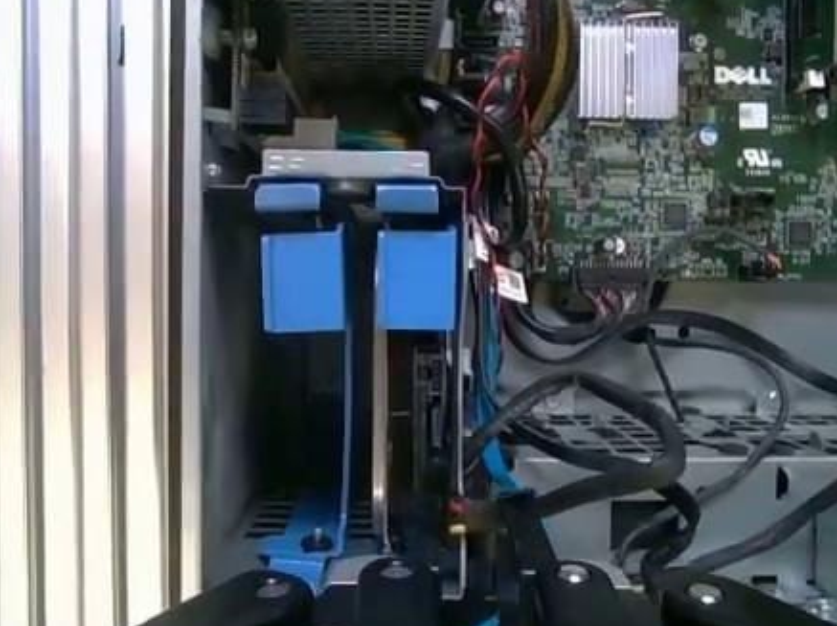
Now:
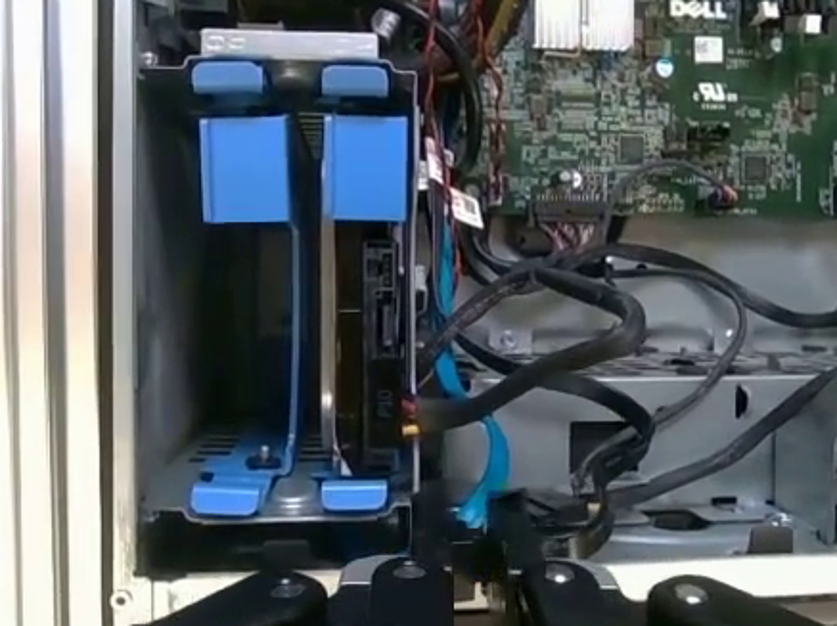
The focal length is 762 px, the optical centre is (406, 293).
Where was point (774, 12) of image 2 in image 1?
[820, 81]
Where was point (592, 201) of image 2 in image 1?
[635, 268]
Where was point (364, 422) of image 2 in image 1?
[413, 518]
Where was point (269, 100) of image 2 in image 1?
[325, 208]
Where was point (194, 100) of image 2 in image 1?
[256, 215]
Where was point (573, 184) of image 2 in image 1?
[616, 251]
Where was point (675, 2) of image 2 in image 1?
[719, 69]
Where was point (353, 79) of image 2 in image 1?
[405, 198]
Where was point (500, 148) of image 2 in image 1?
[545, 219]
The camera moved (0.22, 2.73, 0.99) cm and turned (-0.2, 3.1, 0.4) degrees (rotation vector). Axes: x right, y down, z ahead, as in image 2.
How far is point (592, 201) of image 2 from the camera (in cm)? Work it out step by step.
Match in image 1: (635, 268)
Lens distortion: small
Corrected for the turn = (635, 268) rotated by (0.2, -3.1, -0.4) degrees = (591, 264)
Parallax in y = 264 - 201 = 63 px
Pixels from centre = 264 - 293 = -29 px
Depth = (focal length · move down - pixels from centre · move ahead) / parallax = (762 · 2.73 - (-29) · 0.99) / 63 = (2080.26 - (-28.71)) / 63 = 2108.97 / 63 = 33.5 cm
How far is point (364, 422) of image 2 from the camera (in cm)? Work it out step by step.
Match in image 1: (413, 518)
Lens distortion: small
Corrected for the turn = (413, 518) rotated by (0.2, -3.1, -0.4) degrees = (373, 515)
Parallax in y = 515 - 422 = 93 px
Pixels from centre = 515 - 293 = 222 px
Depth = (focal length · move down - pixels from centre · move ahead) / parallax = (762 · 2.73 - 222 · 0.99) / 93 = (2080.26 - 219.78) / 93 = 1860.48 / 93 = 20.0 cm
